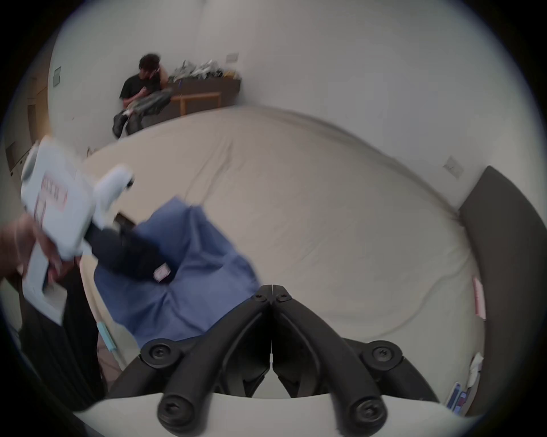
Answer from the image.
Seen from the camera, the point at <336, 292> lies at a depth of 25 centimeters.
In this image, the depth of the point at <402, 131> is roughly 78 centimeters.
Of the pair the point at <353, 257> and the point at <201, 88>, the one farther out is the point at <201, 88>.
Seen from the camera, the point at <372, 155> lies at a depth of 86 centimeters.
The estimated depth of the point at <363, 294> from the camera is 26 centimeters.
